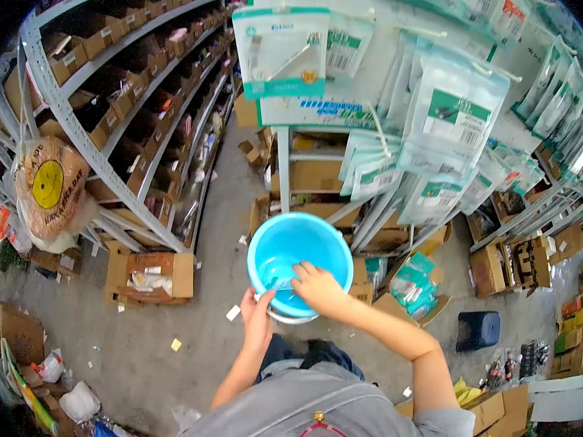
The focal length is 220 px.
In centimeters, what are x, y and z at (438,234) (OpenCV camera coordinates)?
(99.8, 10.3, 129.3)

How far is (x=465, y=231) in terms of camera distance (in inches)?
64.26

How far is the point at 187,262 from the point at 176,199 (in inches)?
14.68

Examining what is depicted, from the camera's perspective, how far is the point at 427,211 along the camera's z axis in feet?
1.601

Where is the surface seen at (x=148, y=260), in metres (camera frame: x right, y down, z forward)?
(-0.981, 0.280, 1.292)

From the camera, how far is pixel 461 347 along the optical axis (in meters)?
1.159

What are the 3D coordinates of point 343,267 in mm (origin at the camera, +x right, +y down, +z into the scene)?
(109, 102, 454)

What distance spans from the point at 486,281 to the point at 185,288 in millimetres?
2272

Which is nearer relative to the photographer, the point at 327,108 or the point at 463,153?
the point at 463,153

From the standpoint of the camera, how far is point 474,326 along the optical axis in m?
1.136

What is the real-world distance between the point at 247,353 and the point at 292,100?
1.593ft

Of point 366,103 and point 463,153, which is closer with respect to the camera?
point 463,153

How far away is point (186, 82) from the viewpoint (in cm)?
114.6

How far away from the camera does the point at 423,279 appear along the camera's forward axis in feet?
4.028

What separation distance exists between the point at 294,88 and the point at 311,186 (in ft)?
1.720

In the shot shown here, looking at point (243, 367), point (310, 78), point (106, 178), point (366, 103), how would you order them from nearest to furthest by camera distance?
point (310, 78) → point (243, 367) → point (366, 103) → point (106, 178)

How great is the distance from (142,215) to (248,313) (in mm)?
792

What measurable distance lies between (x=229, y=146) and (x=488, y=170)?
2.019 meters

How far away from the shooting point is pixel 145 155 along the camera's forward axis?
85.1cm

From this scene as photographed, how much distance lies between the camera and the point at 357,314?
33.3 centimetres

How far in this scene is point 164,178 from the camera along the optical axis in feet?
3.637

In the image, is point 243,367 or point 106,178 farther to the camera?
point 106,178

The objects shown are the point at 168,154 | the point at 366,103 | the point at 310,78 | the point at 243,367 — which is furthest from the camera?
the point at 168,154
